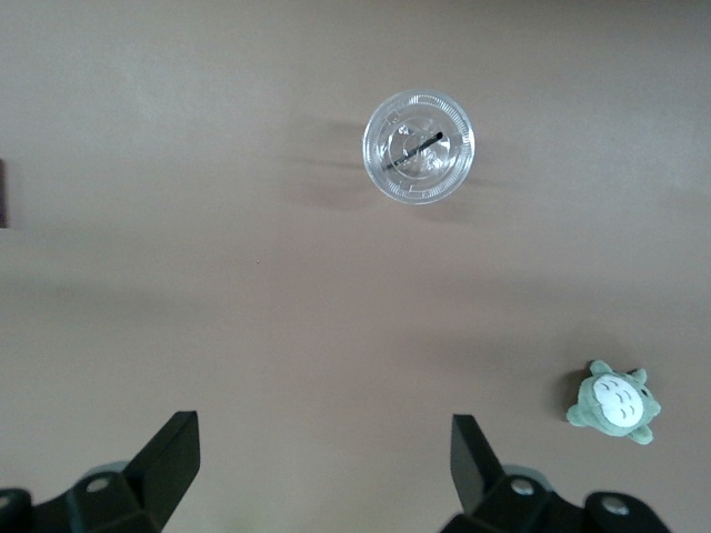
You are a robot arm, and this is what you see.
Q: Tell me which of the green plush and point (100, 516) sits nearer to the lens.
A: point (100, 516)
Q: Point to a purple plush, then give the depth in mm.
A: not in frame
